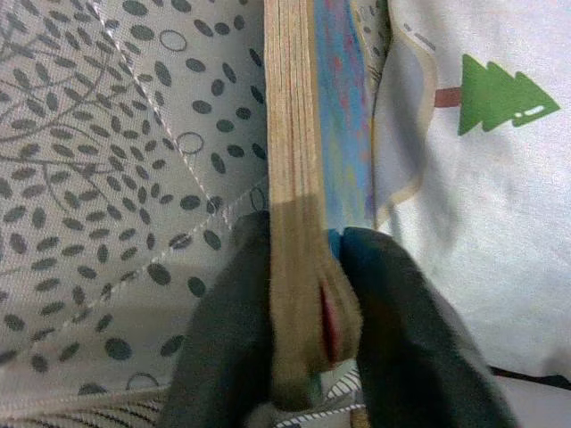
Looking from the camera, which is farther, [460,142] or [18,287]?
[460,142]

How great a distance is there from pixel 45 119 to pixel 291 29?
6.3cm

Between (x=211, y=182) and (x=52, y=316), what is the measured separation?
0.053 m

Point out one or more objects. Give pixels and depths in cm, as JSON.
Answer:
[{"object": "book", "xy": [300, 133], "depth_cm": 8.2}]

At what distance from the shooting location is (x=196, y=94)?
0.373ft

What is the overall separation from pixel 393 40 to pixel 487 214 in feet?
0.437

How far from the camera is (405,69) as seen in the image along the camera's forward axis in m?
0.236

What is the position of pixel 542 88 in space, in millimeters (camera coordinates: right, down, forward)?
(121, -58, 171)

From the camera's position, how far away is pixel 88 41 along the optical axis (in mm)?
96

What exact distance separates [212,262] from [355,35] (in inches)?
6.21

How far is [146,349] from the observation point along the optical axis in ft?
0.290

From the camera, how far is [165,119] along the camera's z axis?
10.6 cm

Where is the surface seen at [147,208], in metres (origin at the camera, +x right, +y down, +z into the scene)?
(-0.038, -0.001, 0.097)

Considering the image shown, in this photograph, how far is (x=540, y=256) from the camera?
6.68 inches

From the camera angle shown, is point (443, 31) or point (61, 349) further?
point (443, 31)

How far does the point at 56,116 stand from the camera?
8.8 cm

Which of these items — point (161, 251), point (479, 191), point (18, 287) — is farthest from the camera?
point (479, 191)

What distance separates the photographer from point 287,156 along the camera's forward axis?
3.16 inches
